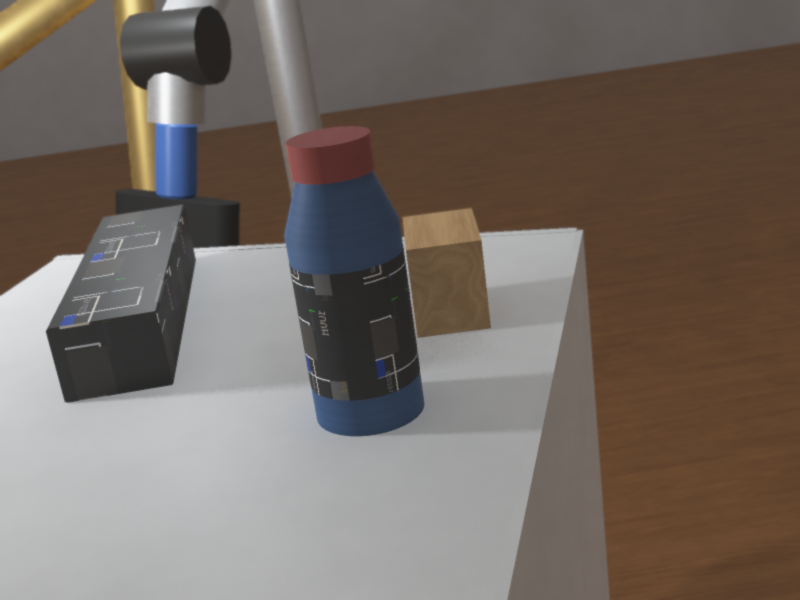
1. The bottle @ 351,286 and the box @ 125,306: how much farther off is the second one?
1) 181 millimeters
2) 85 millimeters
2) 85 millimeters
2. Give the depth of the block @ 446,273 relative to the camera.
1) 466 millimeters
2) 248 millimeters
1) 466 millimeters
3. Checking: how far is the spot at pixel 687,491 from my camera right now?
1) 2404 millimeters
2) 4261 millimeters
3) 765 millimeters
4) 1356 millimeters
4) 1356 millimeters
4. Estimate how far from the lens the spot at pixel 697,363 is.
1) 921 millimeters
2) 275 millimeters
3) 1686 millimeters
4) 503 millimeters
3) 1686 millimeters
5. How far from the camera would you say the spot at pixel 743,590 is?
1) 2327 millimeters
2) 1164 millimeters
2) 1164 millimeters
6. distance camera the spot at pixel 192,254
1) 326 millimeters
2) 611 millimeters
2) 611 millimeters
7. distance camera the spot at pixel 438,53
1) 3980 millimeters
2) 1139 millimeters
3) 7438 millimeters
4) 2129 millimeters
1) 3980 millimeters
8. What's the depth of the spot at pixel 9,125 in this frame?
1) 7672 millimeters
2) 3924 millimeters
2) 3924 millimeters
